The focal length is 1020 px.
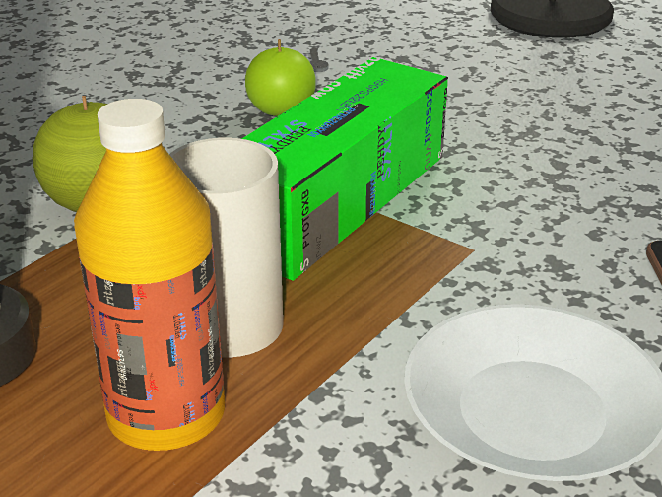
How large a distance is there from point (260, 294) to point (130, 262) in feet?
0.43

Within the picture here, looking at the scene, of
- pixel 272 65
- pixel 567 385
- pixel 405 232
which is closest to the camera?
pixel 567 385

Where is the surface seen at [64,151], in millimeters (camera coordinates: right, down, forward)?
(-183, -67, 705)

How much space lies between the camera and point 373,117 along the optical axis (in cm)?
72.6

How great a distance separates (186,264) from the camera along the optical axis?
0.50 metres

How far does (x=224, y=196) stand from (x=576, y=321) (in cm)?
22.5

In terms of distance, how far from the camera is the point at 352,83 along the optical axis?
774mm

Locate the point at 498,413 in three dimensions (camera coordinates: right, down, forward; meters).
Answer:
(0.094, 0.092, 0.571)

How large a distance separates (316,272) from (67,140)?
194mm

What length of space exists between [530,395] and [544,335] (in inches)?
1.84

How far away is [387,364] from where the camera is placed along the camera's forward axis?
0.61 meters

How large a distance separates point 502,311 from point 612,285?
0.10 meters

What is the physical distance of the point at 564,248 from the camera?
2.350 feet

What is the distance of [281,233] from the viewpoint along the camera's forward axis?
667 mm

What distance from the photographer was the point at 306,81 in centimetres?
86.0

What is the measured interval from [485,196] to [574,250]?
91 millimetres

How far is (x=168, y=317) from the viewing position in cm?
50.6

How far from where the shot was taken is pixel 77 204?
0.72 meters

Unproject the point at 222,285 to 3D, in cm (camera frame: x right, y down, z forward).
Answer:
(-6.2, 2.1, 58.8)

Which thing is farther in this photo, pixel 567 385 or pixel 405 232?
pixel 405 232

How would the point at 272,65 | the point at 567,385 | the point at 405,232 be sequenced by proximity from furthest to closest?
1. the point at 272,65
2. the point at 405,232
3. the point at 567,385

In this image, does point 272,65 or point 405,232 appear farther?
point 272,65
